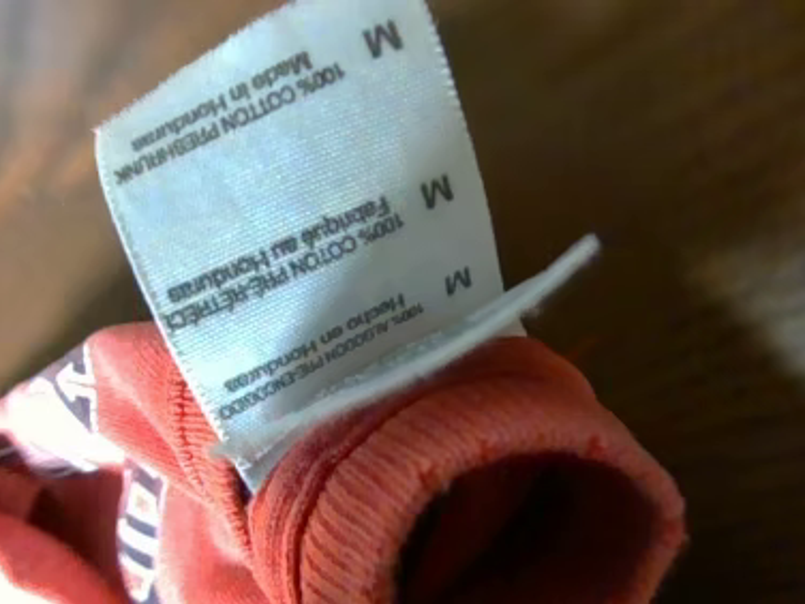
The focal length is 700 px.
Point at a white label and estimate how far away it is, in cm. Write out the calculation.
Pixel: (290, 168)
Opposite edges: (155, 310), (467, 136)
Apparent size = √((467 − 155)² + (310 − 136)²) = 357 px
True size ≈ 3.5 cm
Depth = focal length × true size ÷ apparent size = 700 × 3.5 ÷ 357 = 6.9 cm
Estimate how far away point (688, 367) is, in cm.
10.5
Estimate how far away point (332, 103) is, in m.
0.066
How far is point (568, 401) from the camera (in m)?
0.068
